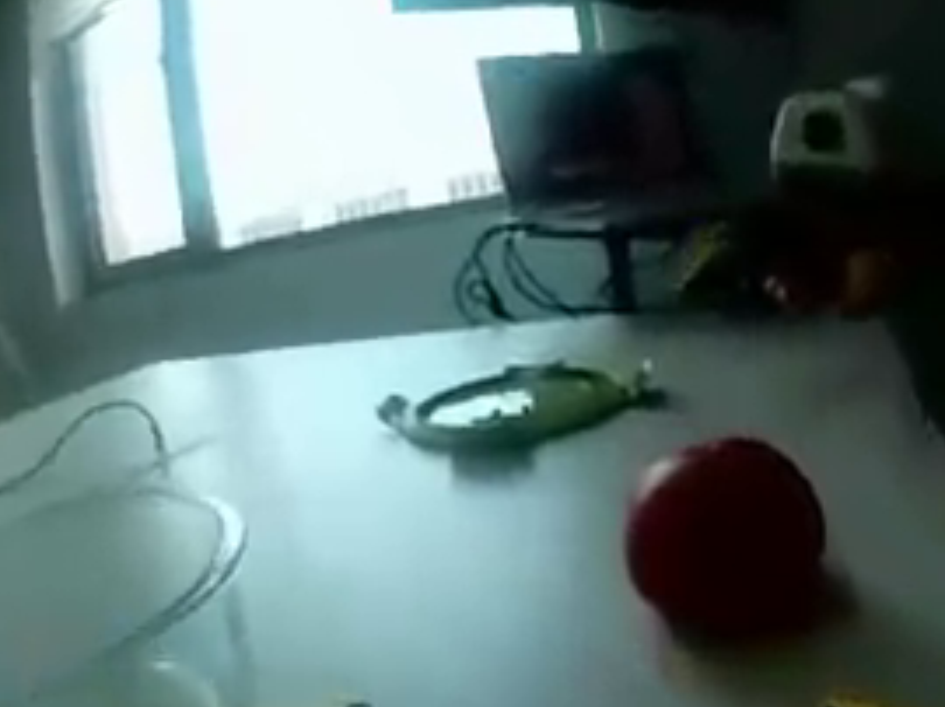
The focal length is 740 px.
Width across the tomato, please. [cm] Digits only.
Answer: 6.5
